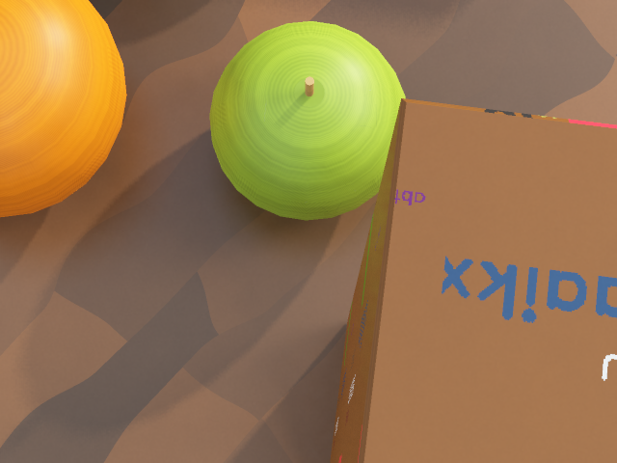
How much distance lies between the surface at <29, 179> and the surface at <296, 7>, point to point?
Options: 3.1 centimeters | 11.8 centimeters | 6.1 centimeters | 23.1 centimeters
11.8 centimeters
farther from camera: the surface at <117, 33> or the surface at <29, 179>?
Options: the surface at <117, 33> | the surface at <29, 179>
the surface at <117, 33>
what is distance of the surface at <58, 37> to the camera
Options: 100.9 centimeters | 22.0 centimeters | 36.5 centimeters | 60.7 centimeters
36.5 centimeters
